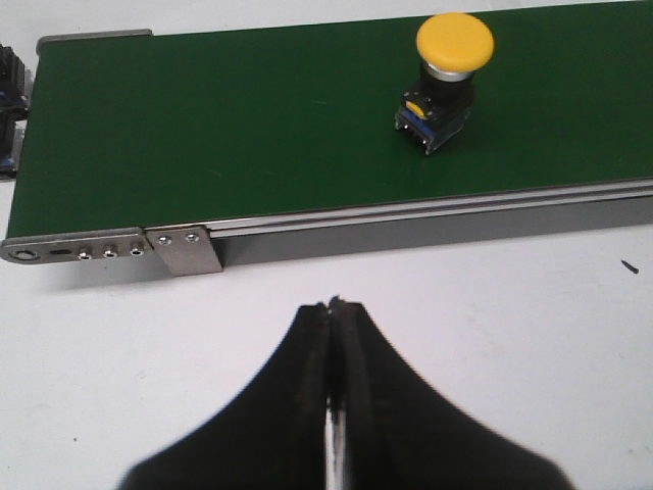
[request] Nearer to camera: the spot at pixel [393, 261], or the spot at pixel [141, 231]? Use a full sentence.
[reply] Comparing the spot at pixel [393, 261] with the spot at pixel [141, 231], the nearer to the camera is the spot at pixel [141, 231].
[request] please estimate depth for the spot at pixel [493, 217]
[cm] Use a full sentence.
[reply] The estimated depth of the spot at pixel [493, 217] from the camera is 38 cm.
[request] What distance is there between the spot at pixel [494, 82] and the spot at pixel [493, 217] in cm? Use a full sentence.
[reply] The segment joining the spot at pixel [494, 82] and the spot at pixel [493, 217] has a length of 10 cm.
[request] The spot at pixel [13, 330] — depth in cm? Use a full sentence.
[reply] From the viewpoint of this photo, the spot at pixel [13, 330] is 33 cm away.
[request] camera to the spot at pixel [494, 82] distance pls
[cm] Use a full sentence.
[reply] The estimated depth of the spot at pixel [494, 82] from the camera is 34 cm.
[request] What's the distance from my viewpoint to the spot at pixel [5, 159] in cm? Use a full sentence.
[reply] The depth of the spot at pixel [5, 159] is 36 cm.
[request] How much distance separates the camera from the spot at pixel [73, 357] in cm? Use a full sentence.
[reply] The z-distance from the camera to the spot at pixel [73, 357] is 32 cm.
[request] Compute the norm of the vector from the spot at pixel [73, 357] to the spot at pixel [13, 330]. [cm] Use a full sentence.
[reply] The spot at pixel [13, 330] lies at a distance from the spot at pixel [73, 357] of about 5 cm.
